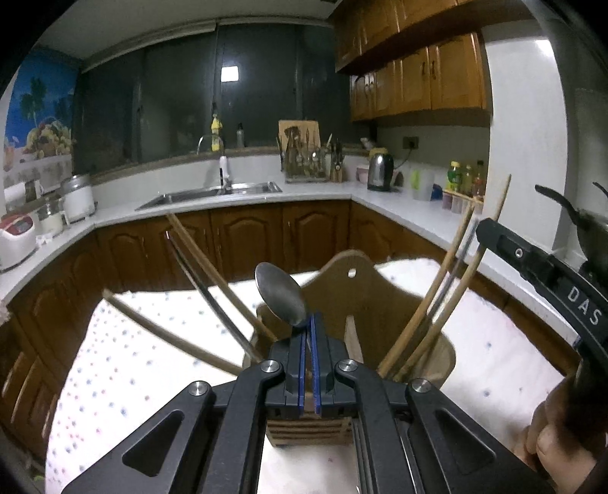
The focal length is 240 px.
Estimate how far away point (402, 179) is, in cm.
151.3
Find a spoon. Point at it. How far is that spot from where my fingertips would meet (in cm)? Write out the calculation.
Where the fingertips would meet: pixel (305, 320), depth ≈ 13.1 cm
Spoon: pixel (280, 298), depth ≈ 10.5 cm
Ahead = object depth - fingertip depth = 10.5 - 13.1 = -2.6 cm
Right of the fingertips ≈ -1.1 cm
Down from the fingertips ≈ -1.7 cm
Straight-line distance = √(ahead² + right² + down²) = √((-2.6)² + (-1.1)² + (-1.7)²) = 3.3 cm
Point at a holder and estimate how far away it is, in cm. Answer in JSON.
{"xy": [384, 304], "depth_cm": 17.7}
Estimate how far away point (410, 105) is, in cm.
91.6
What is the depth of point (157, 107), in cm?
125.5
